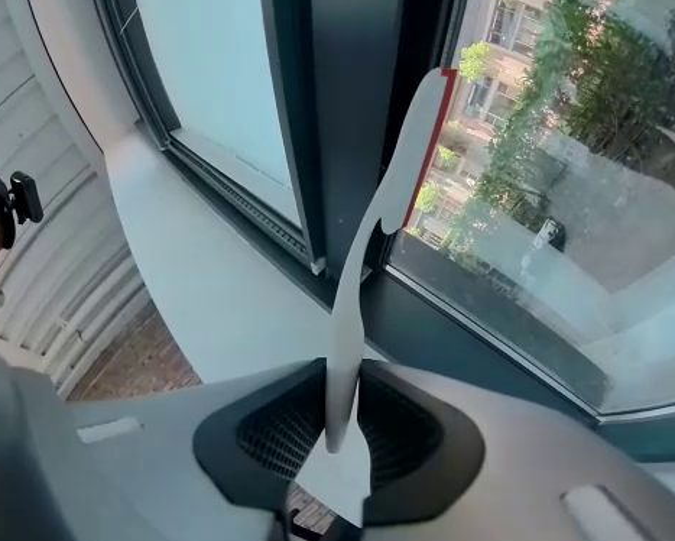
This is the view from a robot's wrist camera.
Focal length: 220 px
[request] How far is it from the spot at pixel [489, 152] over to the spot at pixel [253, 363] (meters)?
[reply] Close to 0.456 meters.
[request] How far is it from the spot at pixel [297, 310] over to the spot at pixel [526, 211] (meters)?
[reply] Close to 0.385 meters.
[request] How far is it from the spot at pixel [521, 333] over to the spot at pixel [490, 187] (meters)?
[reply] Close to 0.266 meters.
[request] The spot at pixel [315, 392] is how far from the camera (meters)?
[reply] 0.094 meters from the camera.
